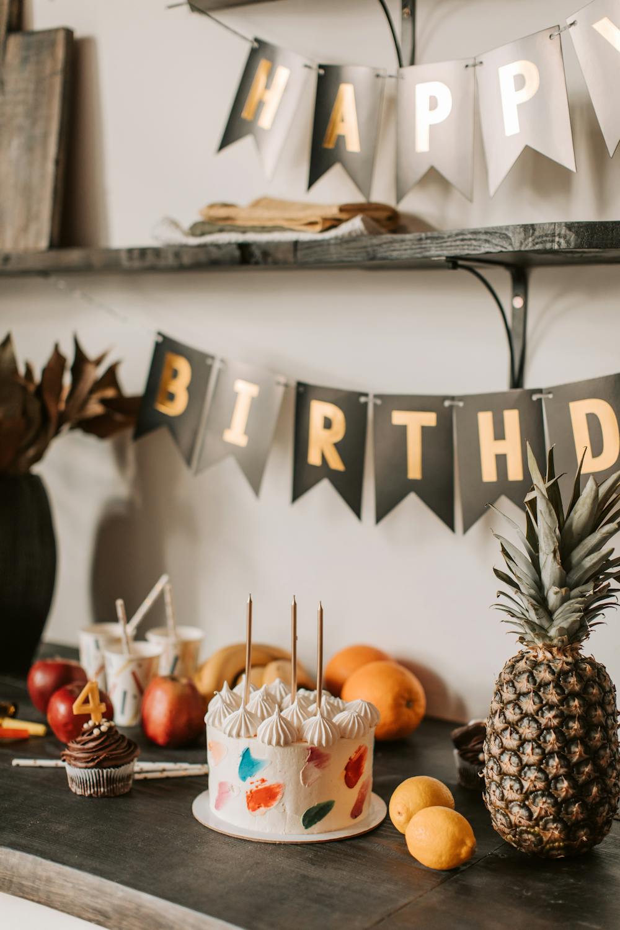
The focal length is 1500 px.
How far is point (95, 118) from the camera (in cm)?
191.2
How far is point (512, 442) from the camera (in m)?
1.555
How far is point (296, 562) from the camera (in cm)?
177.7
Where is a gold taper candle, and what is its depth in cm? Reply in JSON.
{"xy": [248, 650], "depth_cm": 142.0}
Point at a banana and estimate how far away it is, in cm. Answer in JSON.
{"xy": [232, 665], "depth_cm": 167.3}
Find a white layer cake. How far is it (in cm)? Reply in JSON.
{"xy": [289, 761], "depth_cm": 136.7}
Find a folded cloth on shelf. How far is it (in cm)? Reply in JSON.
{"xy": [253, 234], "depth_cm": 162.9}
